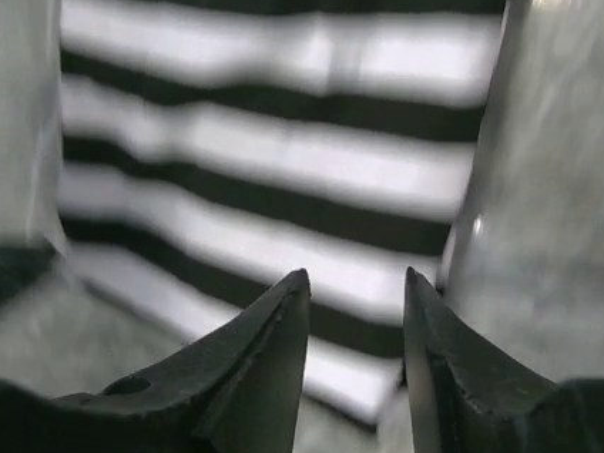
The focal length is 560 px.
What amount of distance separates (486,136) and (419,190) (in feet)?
0.10

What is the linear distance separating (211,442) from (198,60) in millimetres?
170

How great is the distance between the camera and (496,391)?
0.233 ft

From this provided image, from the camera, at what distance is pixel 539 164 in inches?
6.96

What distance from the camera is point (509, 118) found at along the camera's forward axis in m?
0.18

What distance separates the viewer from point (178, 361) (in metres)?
0.09

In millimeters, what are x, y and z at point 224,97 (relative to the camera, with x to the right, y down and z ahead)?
(-29, -49, 215)

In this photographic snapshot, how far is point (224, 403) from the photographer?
0.08m

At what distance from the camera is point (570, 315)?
0.602 ft

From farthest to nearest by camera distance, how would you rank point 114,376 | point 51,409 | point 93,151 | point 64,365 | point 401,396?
point 64,365, point 114,376, point 93,151, point 401,396, point 51,409

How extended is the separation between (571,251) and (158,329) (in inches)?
8.18

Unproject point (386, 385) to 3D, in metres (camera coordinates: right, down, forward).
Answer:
(0.030, 0.056, 0.197)

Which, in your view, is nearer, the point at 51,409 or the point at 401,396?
the point at 51,409

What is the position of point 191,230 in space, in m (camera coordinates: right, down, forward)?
(-0.046, 0.001, 0.244)

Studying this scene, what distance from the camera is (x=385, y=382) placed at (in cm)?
19.6

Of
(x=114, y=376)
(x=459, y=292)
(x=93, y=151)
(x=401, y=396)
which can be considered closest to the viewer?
(x=459, y=292)

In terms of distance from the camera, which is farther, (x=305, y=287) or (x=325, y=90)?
(x=325, y=90)

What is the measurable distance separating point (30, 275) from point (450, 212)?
0.15m

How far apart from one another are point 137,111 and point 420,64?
0.12 metres

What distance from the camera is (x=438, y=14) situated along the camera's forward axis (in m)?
0.17

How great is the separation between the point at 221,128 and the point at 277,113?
27 mm

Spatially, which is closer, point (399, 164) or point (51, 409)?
point (51, 409)

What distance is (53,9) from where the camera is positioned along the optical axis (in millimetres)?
282
